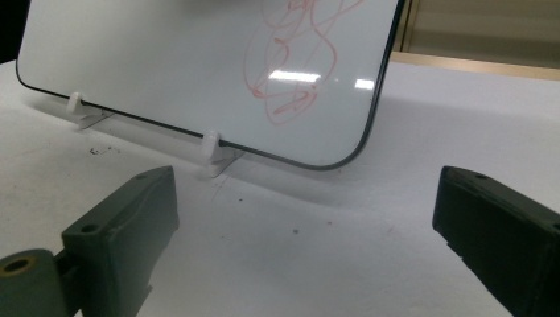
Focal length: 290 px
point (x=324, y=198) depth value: 0.197 metres.
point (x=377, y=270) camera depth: 0.156 metres.
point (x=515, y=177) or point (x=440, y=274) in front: Point (x=440, y=274).
